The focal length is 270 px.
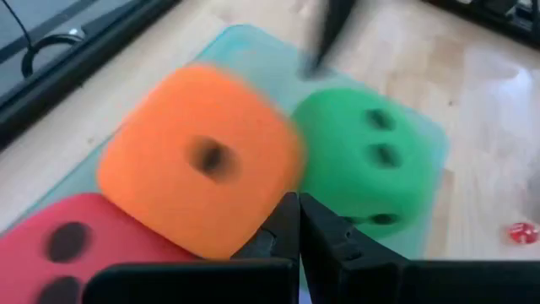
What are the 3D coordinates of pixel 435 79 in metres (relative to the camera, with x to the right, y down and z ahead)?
(0.185, -0.085, 0.307)

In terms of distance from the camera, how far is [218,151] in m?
0.132

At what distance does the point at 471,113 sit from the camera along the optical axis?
0.959ft

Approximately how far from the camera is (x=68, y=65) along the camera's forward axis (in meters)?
0.219

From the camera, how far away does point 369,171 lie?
13.9cm

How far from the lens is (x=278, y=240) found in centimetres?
6.8

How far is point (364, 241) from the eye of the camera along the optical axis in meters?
0.067

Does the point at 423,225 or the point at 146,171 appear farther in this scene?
the point at 423,225

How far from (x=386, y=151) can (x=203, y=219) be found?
10.1 cm

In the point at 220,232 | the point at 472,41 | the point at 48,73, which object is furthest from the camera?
the point at 472,41

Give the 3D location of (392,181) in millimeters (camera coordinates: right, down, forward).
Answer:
(62, 13, 140)

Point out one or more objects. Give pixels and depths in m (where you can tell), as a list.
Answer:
- orange die (202, 160): 0.129 m
- red die (58, 252)
- green die (370, 160): 0.142 m

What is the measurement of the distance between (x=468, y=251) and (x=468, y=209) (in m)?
0.038

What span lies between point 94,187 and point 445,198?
28.3 cm

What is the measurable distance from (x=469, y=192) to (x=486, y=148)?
62 mm

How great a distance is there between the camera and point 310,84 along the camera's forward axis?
26.6 centimetres

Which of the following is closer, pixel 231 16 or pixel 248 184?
pixel 248 184

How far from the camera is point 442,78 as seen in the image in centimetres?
31.0
